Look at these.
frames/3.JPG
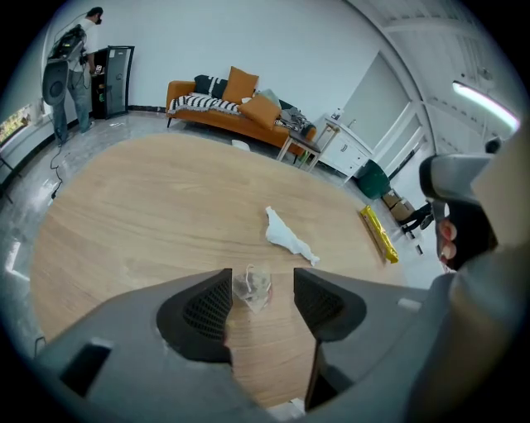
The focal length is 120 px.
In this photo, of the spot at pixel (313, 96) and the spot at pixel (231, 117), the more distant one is the spot at pixel (313, 96).
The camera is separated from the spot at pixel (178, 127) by 118.7 cm.
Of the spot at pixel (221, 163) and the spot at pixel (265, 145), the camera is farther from the spot at pixel (265, 145).
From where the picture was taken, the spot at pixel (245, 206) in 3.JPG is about 21.2 cm away.
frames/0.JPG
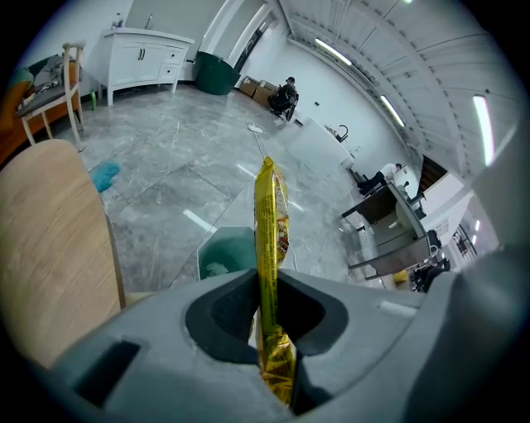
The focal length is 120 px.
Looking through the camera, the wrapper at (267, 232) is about 10.0 cm away.
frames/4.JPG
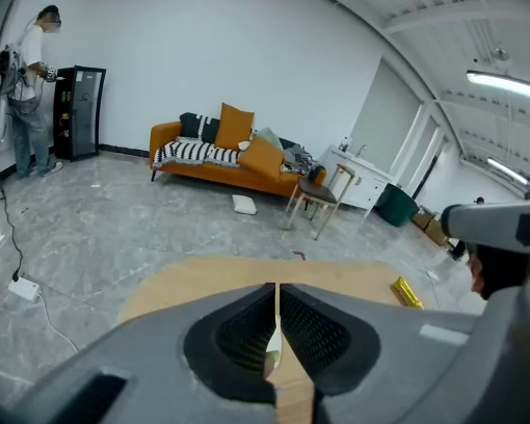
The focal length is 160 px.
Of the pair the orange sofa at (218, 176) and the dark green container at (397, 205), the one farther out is the dark green container.
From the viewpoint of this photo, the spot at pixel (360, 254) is 139.7 cm away.
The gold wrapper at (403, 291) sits 41.5 cm from the camera.
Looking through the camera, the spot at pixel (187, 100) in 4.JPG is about 145.8 cm away.
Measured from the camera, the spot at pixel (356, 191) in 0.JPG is 315.7 cm away.
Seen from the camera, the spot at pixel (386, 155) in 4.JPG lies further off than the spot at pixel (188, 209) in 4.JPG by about 118.9 cm.
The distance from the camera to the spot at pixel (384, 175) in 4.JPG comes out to 190.7 cm.
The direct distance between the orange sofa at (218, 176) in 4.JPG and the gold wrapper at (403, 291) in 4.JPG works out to 146.3 cm.
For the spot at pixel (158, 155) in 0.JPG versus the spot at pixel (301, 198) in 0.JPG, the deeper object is the spot at pixel (301, 198) in 0.JPG.
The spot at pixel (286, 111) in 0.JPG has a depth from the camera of 305.3 cm.
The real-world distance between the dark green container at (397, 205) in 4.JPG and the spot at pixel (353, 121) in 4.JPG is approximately 172.0 cm.
